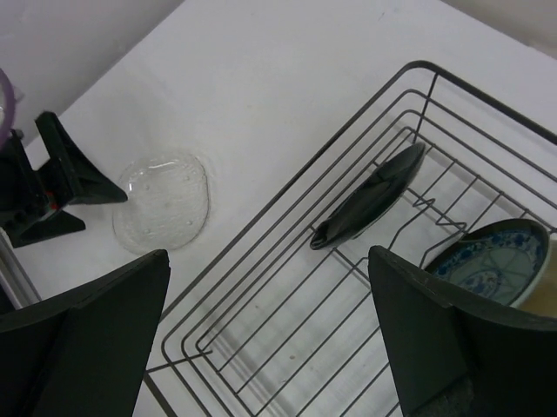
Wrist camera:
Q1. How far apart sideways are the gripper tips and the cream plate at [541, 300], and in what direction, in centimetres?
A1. right by 18.7 cm

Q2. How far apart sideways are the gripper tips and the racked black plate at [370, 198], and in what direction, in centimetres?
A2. right by 8.6 cm

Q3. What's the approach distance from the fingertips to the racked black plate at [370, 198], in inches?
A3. 4.9 in

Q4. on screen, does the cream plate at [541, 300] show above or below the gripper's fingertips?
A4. below

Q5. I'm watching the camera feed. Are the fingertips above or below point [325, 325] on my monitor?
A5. above

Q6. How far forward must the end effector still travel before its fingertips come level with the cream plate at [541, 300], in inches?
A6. 0.9 in

